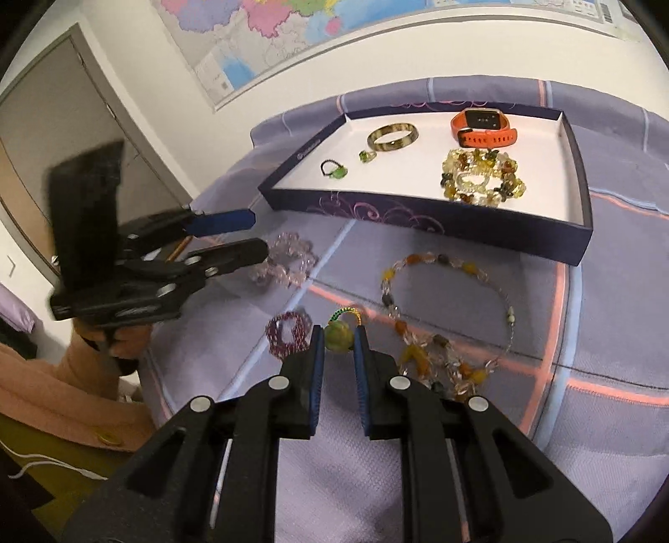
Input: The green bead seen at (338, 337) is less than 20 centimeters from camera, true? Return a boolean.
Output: True
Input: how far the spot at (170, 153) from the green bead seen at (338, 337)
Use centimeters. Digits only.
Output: 151.4
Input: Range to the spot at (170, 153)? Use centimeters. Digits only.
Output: 110.8
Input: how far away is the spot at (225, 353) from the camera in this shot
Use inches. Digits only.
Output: 6.9
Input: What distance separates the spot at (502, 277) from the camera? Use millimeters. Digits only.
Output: 126
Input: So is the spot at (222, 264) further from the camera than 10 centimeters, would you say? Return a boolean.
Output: True
